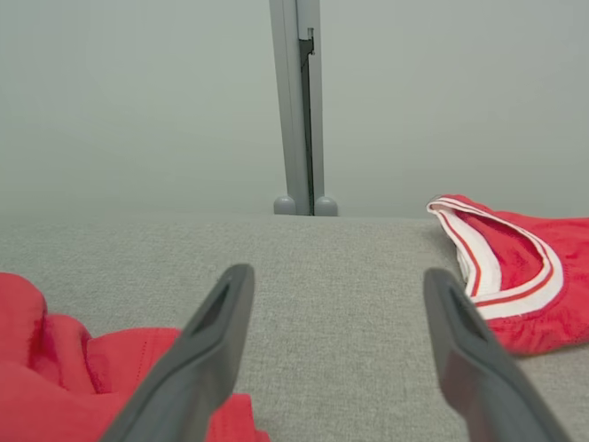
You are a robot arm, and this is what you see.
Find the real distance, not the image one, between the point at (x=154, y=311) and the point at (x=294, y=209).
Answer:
45.8 centimeters
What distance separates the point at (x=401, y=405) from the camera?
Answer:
22.9 centimeters
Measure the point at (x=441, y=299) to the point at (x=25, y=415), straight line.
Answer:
17.9 centimeters
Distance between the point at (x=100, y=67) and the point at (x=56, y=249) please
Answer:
39.8 centimeters
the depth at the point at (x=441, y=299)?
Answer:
9.2 centimeters
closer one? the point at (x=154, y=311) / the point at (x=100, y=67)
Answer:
the point at (x=154, y=311)
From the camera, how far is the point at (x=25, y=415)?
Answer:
18.2 centimeters
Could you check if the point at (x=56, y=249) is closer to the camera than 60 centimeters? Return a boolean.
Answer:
true
